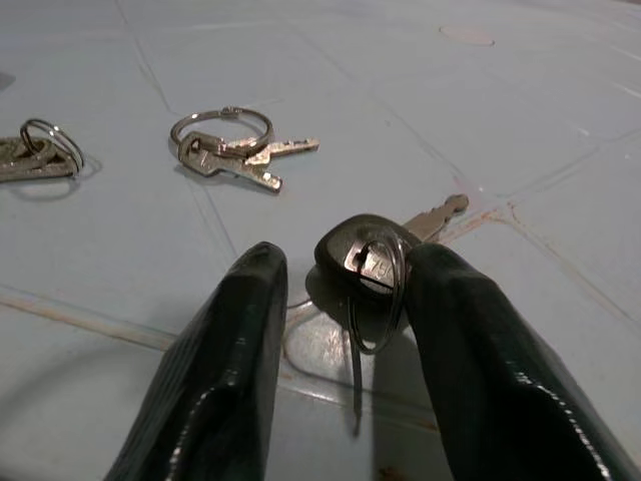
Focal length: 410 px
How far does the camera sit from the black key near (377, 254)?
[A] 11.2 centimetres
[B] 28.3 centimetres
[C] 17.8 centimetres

A

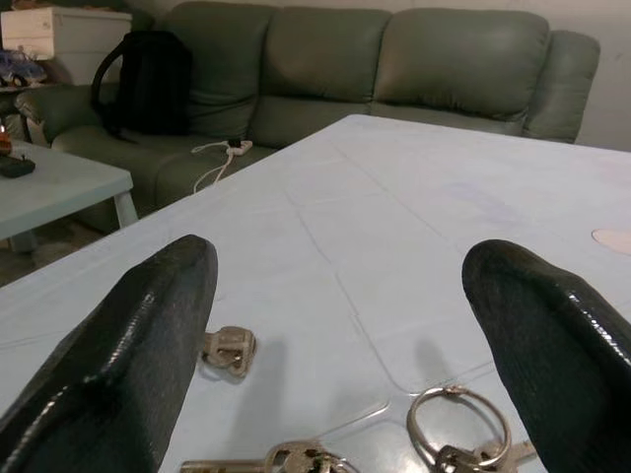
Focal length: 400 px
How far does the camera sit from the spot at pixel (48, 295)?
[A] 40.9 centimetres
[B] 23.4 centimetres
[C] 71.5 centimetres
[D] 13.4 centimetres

B

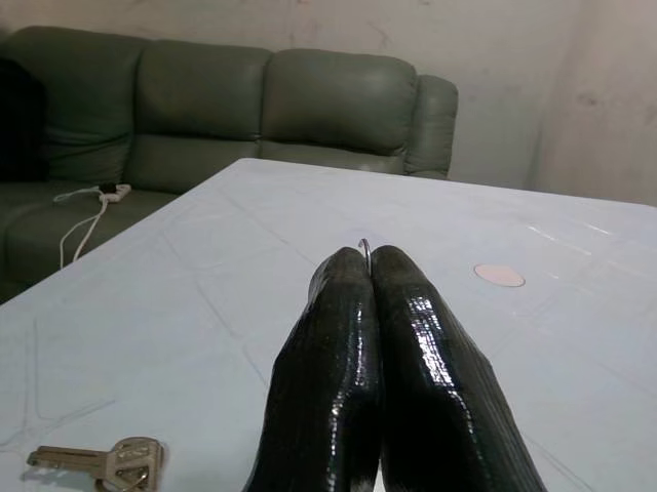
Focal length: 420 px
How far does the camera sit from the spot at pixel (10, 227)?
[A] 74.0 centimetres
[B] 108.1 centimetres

B

